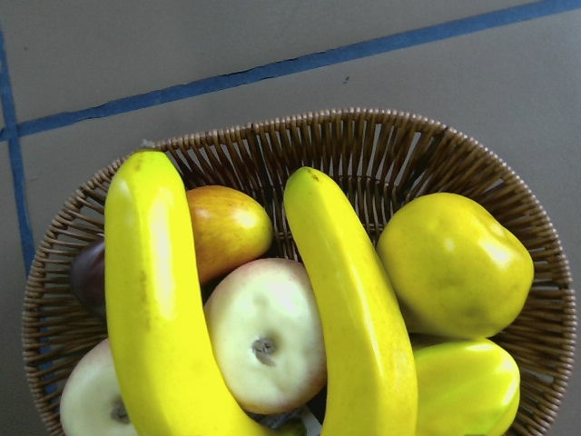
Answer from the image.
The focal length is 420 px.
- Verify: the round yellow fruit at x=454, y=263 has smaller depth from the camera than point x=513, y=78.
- yes
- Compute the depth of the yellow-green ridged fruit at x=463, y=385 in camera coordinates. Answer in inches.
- 7.9in
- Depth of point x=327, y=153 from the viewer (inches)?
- 10.0in
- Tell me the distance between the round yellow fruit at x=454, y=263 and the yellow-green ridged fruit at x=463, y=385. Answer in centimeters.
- 6.1cm
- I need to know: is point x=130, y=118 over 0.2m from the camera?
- yes
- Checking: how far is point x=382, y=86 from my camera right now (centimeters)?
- 27.4cm
